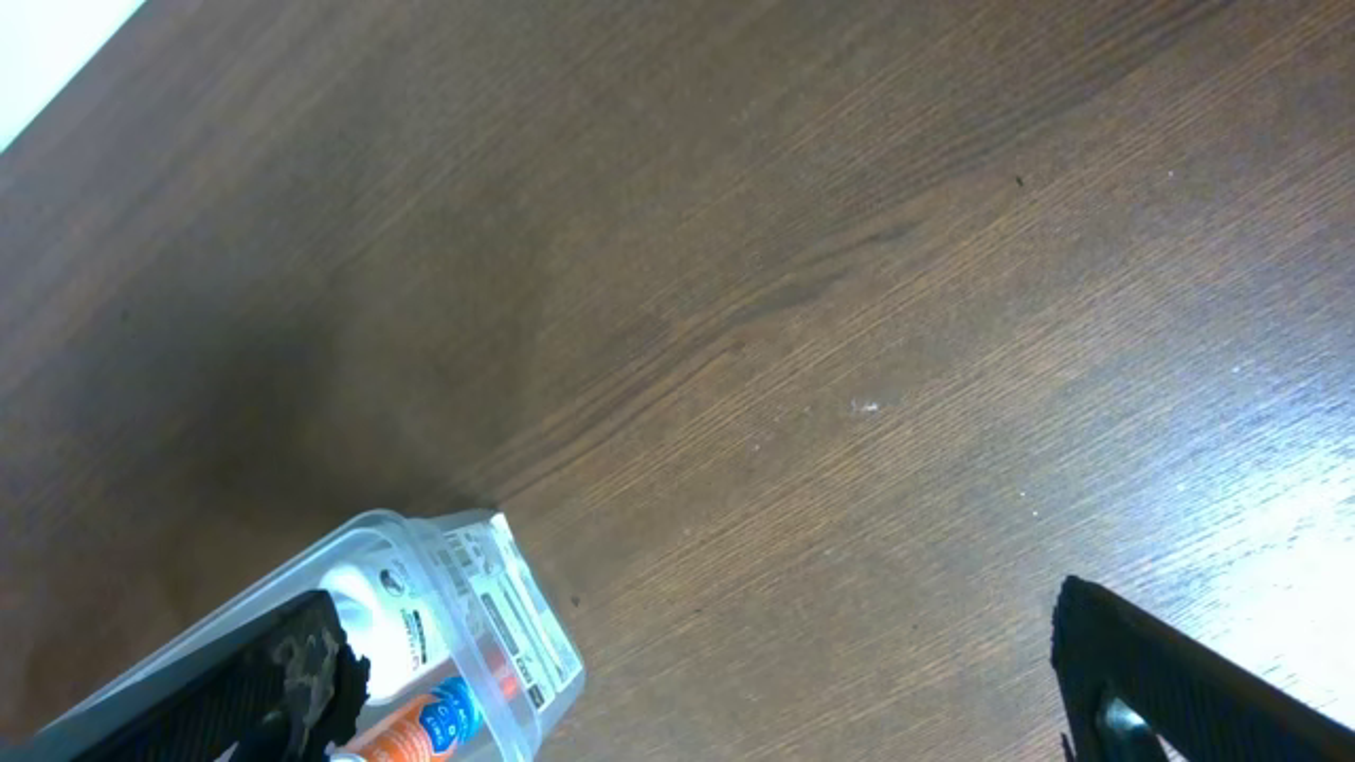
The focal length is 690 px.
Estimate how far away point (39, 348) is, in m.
0.473
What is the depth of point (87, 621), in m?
0.454
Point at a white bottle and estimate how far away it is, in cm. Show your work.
Pixel: (388, 621)
Opposite edges: (362, 560), (413, 680)
Apparent size = sqrt((413 - 362)**2 + (680 - 560)**2) = 130 px
Actual size ~ 5.5 cm
Distance from the camera = focal length * actual size / apparent size = 690 * 5.5 / 130 = 29.2 cm
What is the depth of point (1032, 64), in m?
0.315
